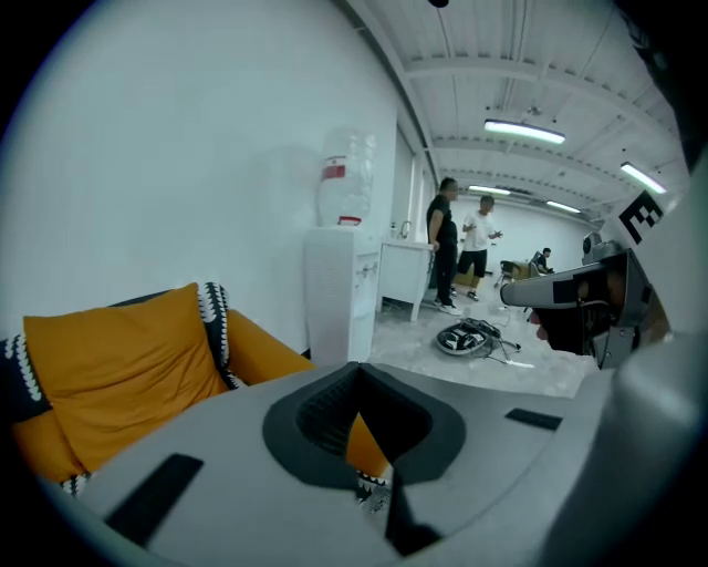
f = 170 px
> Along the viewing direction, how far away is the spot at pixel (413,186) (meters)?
2.910 meters
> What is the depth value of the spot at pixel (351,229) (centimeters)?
67.7 centimeters
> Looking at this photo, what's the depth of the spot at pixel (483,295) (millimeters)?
2680 millimeters
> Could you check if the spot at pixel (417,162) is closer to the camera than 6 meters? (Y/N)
Y
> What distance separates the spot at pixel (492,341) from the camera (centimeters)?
112.5 centimeters
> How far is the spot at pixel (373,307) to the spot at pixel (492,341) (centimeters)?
113.3 centimeters
